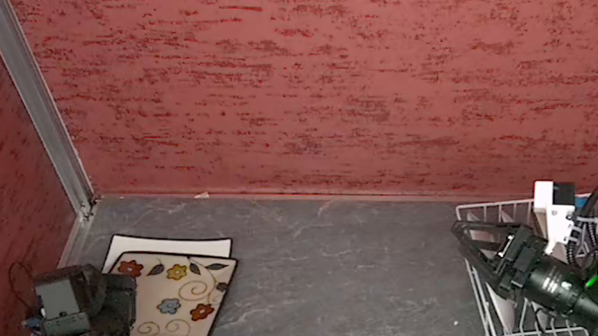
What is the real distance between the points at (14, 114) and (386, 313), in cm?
68.9
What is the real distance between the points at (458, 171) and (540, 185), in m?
0.482
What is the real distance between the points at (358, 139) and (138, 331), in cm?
50.3
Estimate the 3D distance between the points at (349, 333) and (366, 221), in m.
0.257
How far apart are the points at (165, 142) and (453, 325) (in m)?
0.616
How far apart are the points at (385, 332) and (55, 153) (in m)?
0.678
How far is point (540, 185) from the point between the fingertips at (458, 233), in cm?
11.2
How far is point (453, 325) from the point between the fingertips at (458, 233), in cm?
31.7
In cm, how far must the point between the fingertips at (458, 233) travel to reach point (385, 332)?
32.1
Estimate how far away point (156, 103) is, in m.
1.114
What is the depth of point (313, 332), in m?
1.059
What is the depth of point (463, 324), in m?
1.069
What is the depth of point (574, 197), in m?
0.759
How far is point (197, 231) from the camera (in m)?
1.200
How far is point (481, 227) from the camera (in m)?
0.730
